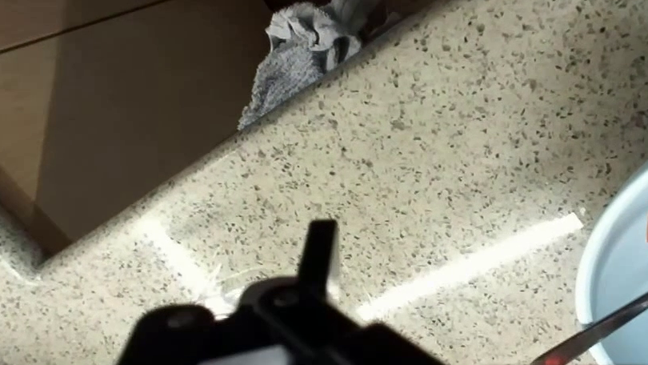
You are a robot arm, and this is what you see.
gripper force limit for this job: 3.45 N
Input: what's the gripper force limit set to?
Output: 3.45 N
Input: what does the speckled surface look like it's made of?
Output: it looks like speckled stone or a stone-like composite.
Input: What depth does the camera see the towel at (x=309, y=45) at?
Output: 43.7 cm
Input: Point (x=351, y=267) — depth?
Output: 41.6 cm
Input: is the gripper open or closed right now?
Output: hard to tell from this view
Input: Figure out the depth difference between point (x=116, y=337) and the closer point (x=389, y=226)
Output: 12.8 cm
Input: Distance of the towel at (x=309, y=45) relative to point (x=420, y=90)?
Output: 12.5 cm
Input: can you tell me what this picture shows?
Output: a blurry black gripper is over a beige speckled counter, with a gray cloth near the edge at the top and part of a pale blue round container with a dark, thin object on the right.
